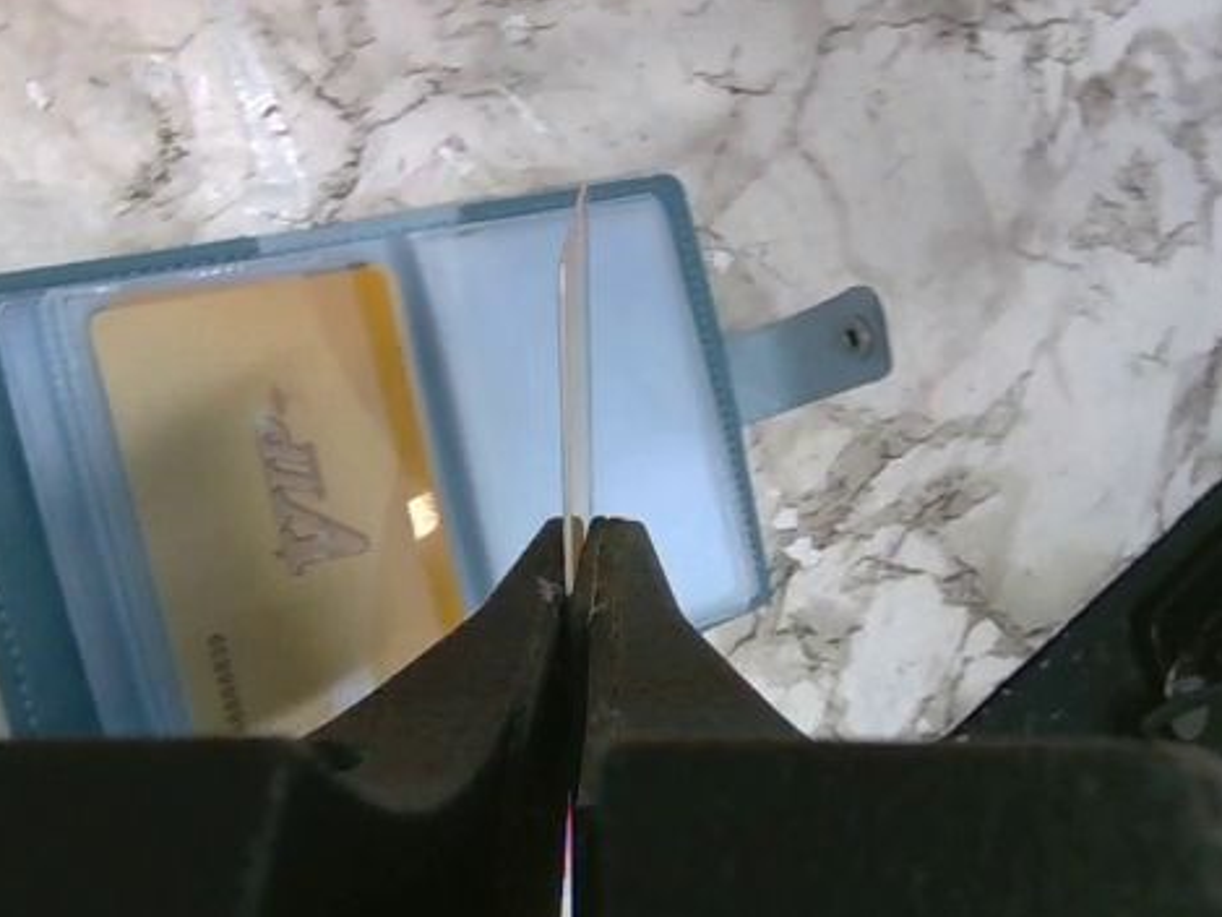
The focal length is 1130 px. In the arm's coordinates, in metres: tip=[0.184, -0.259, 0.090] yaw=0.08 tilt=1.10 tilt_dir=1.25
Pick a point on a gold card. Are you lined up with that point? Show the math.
Gold card: pixel (259, 386)
Where the gripper would land, going straight down: (357, 534)
Gap right in the picture ≈ -0.019 m
Gap up in the picture ≈ 0.026 m
Picture right, in the arm's axes = (cos(yaw), sin(yaw)) = (cos(0.08), sin(0.08)) = (0.997, 0.080)
Picture up, in the arm's axes = (-sin(yaw), cos(yaw)) = (-0.080, 0.997)
Move = gap right × picture right + gap up × picture up = -0.019 × (0.997, 0.080) + 0.026 × (-0.080, 0.997) = (-0.021, 0.024) m
New position = tip + move = (0.184, -0.259) + (-0.021, 0.024) = (0.163, -0.235) m
Length of the move = √((-0.021)² + 0.024²) = 0.032 m
Lined up (within 0.02 m)? 0.032 ≥ 0.02, so no
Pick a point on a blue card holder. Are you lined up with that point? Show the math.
Blue card holder: pixel (689, 381)
Where the gripper would land, going straight down: (357, 534)
Gap right in the picture ≈ 0.077 m
Gap up in the picture ≈ 0.032 m
Picture right, in the arm's axes = (cos(yaw), sin(yaw)) = (cos(0.08), sin(0.08)) = (0.997, 0.080)
Picture up, in the arm's axes = (-sin(yaw), cos(yaw)) = (-0.080, 0.997)
Move = gap right × picture right + gap up × picture up = 0.077 × (0.997, 0.080) + 0.032 × (-0.080, 0.997) = (0.074, 0.038) m
New position = tip + move = (0.184, -0.259) + (0.074, 0.038) = (0.258, -0.221) m
Length of the move = √(0.074² + 0.038²) = 0.083 m
Lined up (within 0.02 m)? 0.083 ≥ 0.02, so no
